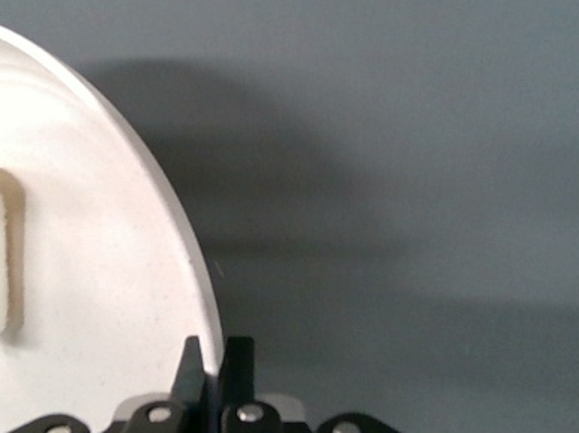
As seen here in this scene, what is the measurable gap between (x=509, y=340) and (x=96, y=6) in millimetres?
217

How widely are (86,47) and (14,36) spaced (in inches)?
3.16

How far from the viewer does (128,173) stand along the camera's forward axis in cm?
17.3

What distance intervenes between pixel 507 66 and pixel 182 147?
130mm

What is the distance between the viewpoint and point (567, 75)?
8.31 inches

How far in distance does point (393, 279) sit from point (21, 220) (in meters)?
0.15

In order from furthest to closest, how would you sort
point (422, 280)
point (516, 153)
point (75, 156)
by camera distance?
point (422, 280), point (516, 153), point (75, 156)

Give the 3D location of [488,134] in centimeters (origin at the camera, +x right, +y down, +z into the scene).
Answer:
(7.4, -3.1, 22.2)

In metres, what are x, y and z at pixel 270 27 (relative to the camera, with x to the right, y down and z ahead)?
(-0.007, -0.073, 0.220)

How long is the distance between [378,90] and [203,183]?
8.2 centimetres

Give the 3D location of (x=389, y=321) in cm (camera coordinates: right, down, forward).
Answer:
(4.2, 4.4, 25.3)

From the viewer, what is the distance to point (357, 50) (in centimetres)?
21.8

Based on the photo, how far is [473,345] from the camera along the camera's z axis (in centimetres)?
25.1

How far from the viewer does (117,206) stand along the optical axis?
0.591ft

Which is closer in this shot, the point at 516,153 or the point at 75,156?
the point at 75,156

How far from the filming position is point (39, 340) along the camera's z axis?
8.21 inches

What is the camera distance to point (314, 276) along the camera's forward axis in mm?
251

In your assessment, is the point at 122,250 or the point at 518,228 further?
the point at 518,228

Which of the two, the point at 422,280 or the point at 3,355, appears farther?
the point at 422,280

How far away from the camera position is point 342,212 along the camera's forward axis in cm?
24.0

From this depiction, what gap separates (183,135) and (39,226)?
7.0 cm

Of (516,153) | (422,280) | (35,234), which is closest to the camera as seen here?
(35,234)

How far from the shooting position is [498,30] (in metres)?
0.21
